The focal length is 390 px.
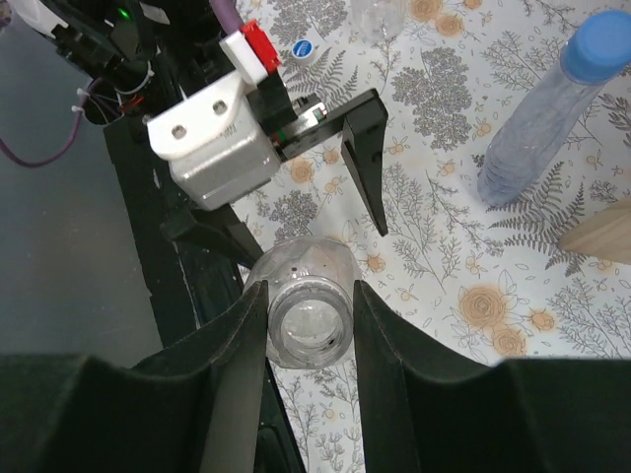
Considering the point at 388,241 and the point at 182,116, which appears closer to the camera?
the point at 182,116

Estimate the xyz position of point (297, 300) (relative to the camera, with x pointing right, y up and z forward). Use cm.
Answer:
(-0.7, -2.1, 14.0)

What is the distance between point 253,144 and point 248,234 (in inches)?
5.65

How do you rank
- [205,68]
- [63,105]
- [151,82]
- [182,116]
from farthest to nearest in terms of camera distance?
[63,105], [151,82], [205,68], [182,116]

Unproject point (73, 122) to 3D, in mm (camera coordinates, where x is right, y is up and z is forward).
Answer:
(-368, 180, 582)

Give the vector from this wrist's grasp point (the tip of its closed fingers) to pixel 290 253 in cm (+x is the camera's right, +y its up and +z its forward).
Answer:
(-0.9, 1.4, 1.6)

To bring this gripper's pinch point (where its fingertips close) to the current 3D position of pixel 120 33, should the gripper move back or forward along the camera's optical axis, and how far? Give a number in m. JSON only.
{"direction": "forward", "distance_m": 0.086}

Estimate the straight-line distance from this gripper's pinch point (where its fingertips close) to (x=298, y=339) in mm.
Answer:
19

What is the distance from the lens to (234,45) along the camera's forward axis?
138 mm

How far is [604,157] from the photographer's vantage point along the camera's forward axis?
39.1 cm

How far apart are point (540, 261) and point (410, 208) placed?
141mm

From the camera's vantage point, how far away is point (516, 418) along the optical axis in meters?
0.035

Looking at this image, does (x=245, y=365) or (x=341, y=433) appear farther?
(x=341, y=433)

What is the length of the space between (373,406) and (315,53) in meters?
0.493

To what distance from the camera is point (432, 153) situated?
1.431 feet

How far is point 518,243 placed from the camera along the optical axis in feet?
1.299

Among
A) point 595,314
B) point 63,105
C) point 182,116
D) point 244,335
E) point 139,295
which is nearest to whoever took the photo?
point 244,335

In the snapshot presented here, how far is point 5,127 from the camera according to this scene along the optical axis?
0.617 metres

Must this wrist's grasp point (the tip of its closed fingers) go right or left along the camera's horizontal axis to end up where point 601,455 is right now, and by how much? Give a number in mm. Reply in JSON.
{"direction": "right", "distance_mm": 23}

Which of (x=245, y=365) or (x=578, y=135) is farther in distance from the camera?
(x=578, y=135)

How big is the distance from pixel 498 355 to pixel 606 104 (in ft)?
0.933

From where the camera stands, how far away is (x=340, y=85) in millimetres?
481

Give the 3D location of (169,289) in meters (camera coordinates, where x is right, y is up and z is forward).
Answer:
(-0.184, -0.061, 0.485)

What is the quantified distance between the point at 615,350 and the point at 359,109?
1.127ft

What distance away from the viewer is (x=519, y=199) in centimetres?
40.4

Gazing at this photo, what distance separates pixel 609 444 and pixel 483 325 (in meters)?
0.394

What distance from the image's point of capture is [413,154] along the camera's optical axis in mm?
441
